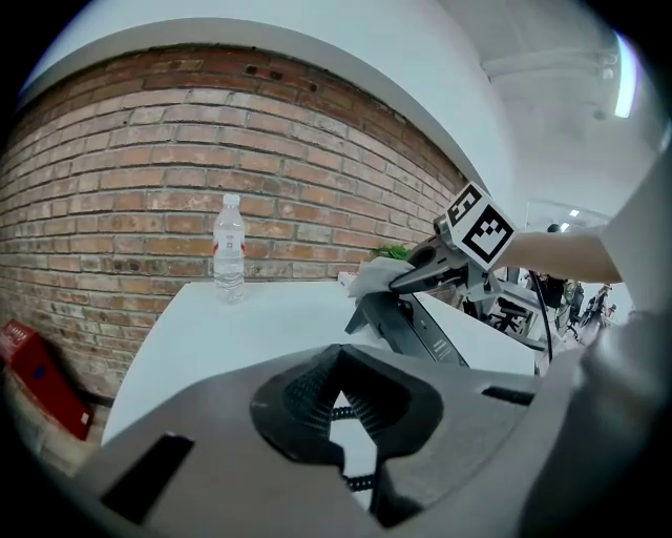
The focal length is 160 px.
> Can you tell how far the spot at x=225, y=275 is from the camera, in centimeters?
Maybe 28.3cm.
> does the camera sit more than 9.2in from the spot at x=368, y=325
Yes
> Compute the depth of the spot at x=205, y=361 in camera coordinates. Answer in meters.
Somewhere near 0.163m.
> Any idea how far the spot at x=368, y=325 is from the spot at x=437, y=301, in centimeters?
37.1cm
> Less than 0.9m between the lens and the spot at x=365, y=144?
Yes
